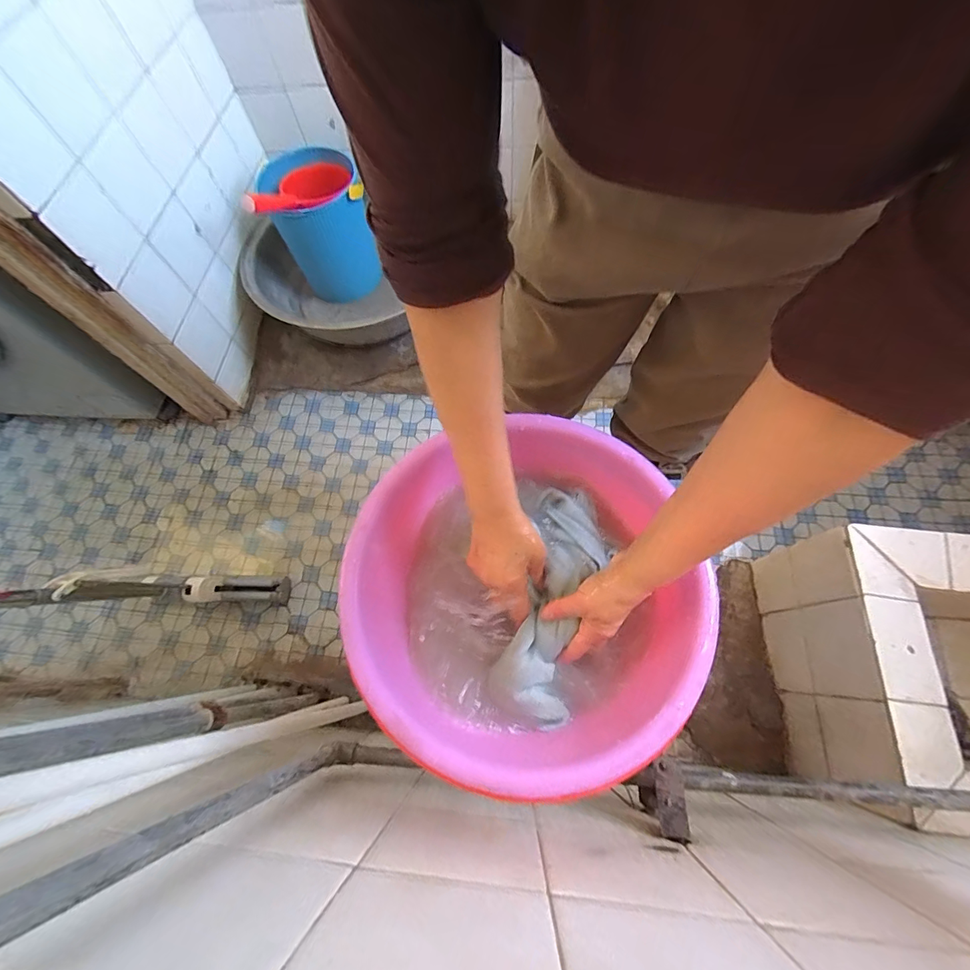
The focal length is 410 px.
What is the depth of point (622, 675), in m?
0.376
